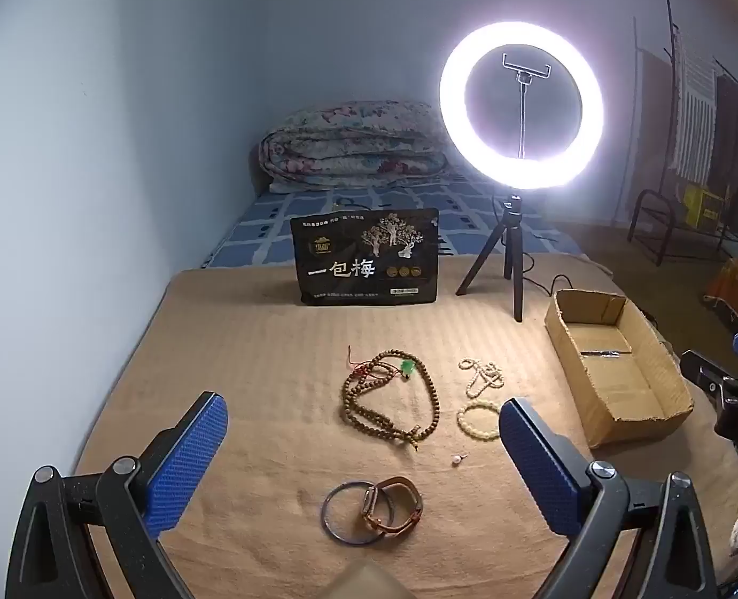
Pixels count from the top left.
how much farther the point at (327, 58) is than the point at (158, 108) (centimetres)	71.4
nearest pick (the point at (141, 149), the point at (86, 389))	point at (86, 389)
closer to viewer the point at (134, 427) vs the point at (336, 112)	point at (134, 427)
viewer distance to the point at (88, 302) (centimetres)	35.7
